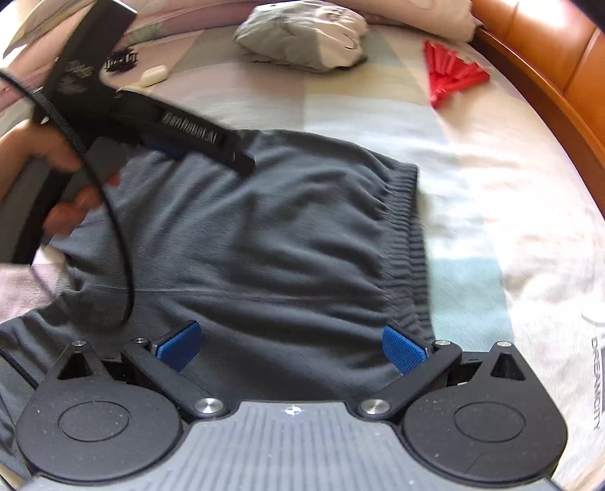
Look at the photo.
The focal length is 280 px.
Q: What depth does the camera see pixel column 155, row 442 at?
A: 0.040 meters.
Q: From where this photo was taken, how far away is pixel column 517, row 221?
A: 0.225 meters.
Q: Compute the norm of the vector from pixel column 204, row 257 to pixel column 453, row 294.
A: 0.198 meters.
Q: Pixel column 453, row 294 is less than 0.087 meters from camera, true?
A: No.
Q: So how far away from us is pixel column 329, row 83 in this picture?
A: 0.334 meters.
